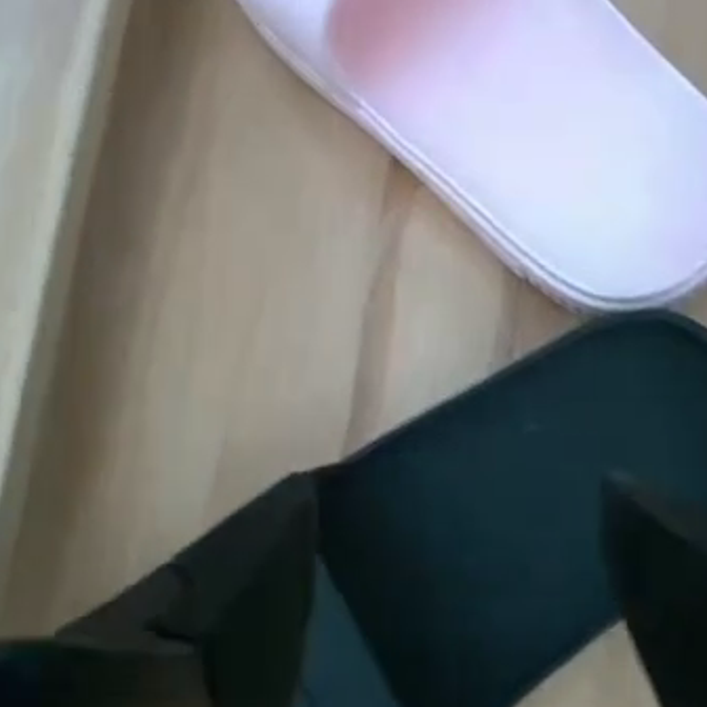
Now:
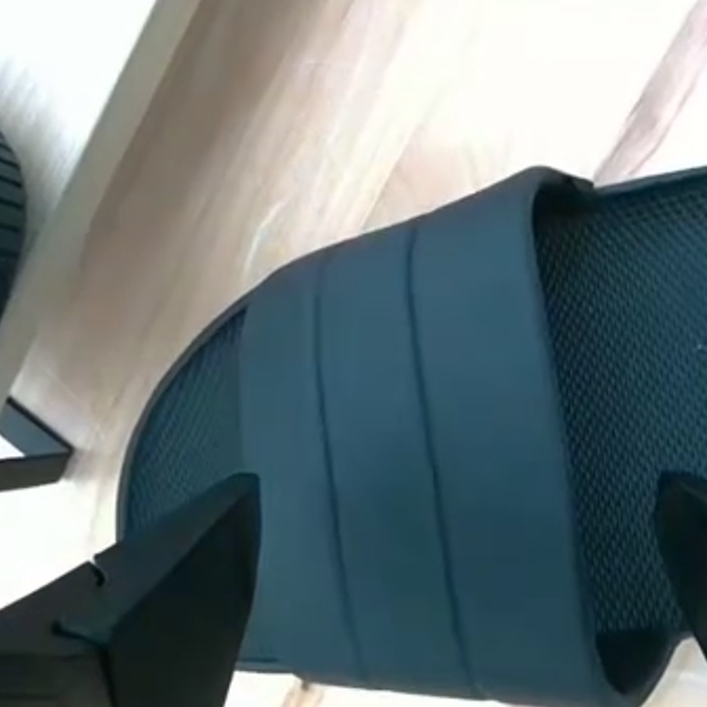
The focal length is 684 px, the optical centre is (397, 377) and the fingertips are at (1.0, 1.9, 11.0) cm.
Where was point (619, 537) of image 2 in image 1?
[435, 673]
